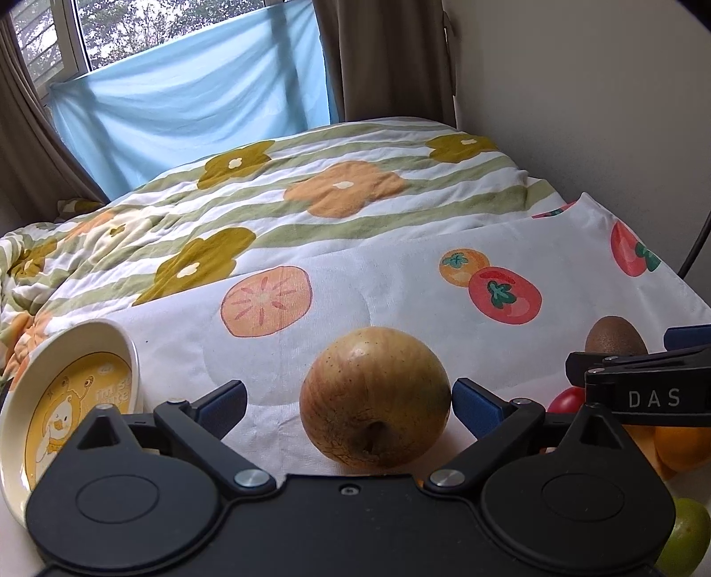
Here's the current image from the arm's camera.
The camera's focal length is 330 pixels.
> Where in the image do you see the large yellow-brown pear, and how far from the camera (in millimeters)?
column 376, row 395, 132 mm
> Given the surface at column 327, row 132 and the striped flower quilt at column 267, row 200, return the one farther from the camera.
the surface at column 327, row 132
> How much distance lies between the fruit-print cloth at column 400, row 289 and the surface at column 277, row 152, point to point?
908 mm
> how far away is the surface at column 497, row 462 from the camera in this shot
67 mm
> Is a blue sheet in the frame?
yes
